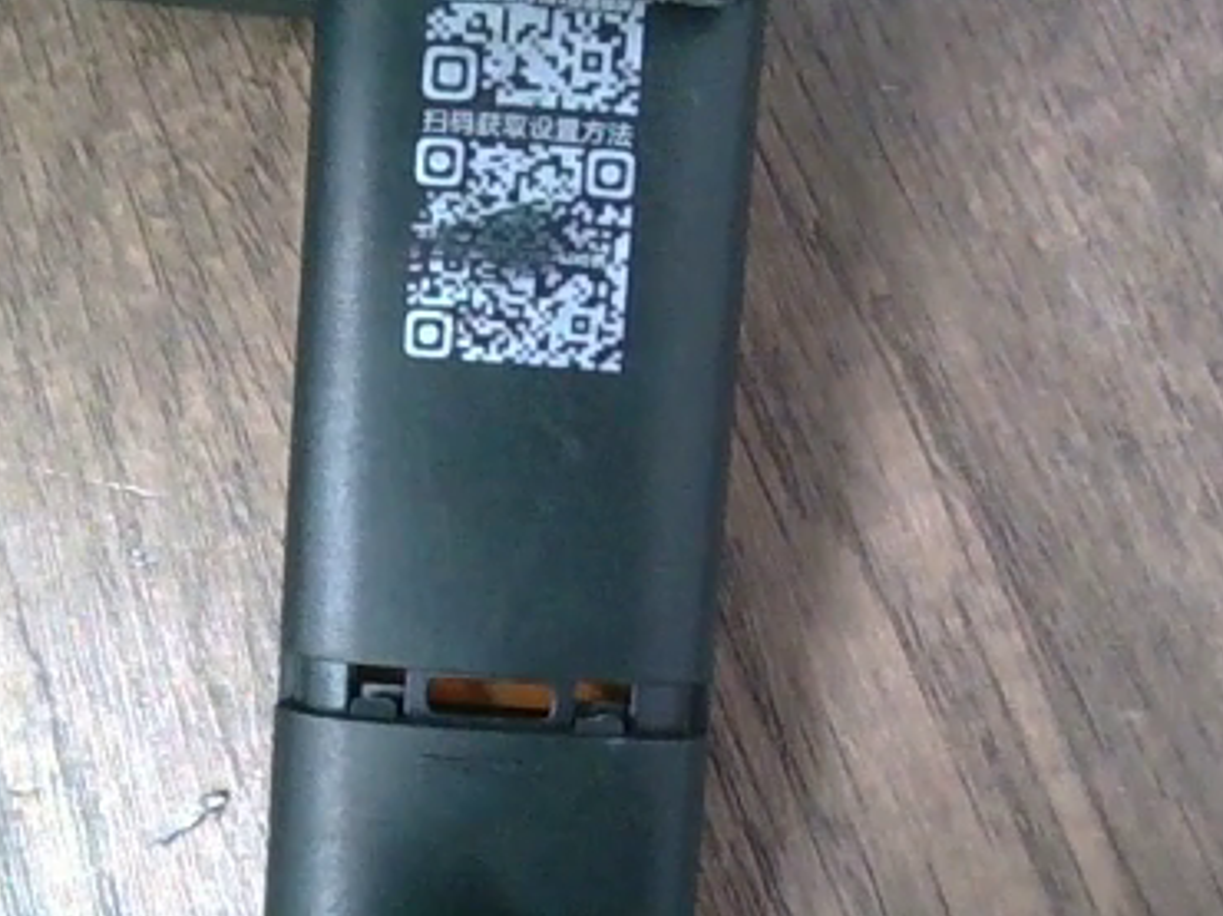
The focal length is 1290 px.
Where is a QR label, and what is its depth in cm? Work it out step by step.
Position in the image: (527, 157)
Edges: (415, 160), (636, 174)
Apparent span = √((636 - 415)² + (174 - 160)²) = 221 px
Actual span ≈ 1.9 cm
Depth = focal length × actual span / apparent span = 1290 × 1.9 / 221 = 11.1 cm
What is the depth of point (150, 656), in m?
0.146
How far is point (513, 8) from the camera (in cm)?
10.8
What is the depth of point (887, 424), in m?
0.135
